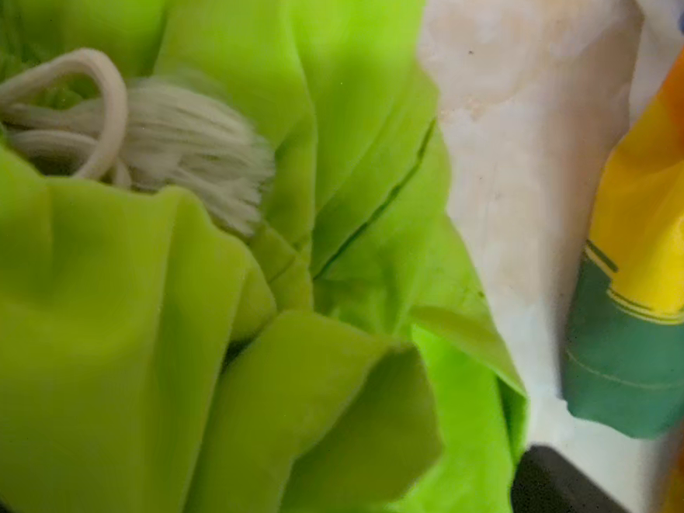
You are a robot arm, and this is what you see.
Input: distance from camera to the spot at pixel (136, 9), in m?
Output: 0.105 meters
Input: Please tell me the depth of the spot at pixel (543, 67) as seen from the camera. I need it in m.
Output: 0.234 meters
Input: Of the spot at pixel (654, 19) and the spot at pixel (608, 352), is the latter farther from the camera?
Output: No
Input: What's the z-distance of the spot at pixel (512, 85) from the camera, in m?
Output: 0.228 meters
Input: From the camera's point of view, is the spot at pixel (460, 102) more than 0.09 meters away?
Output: Yes
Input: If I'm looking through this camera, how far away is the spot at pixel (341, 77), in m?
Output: 0.119 meters
